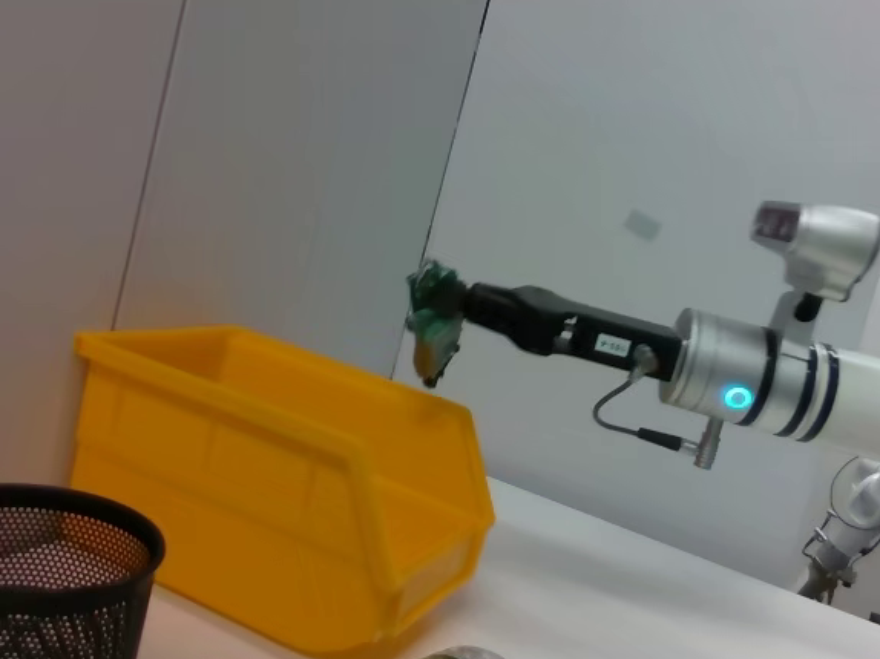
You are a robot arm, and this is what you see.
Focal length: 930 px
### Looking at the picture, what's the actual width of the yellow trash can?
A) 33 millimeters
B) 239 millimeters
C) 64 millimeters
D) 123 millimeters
B) 239 millimeters

